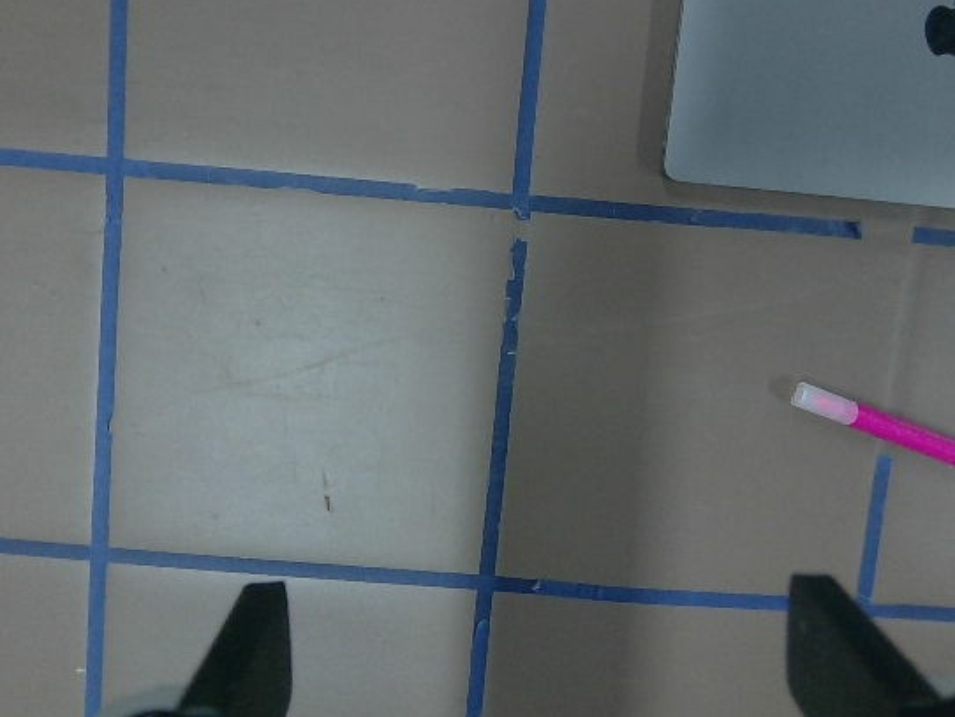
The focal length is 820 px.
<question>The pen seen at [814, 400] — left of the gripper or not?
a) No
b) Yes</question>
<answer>a</answer>
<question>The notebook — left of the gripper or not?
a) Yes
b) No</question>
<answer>b</answer>
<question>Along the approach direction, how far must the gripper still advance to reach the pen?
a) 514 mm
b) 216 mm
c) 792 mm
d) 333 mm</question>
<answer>d</answer>
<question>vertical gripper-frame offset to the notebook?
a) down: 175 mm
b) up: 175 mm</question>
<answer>b</answer>
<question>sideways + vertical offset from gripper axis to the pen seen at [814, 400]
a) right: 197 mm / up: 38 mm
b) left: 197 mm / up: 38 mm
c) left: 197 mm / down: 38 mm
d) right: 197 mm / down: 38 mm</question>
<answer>d</answer>
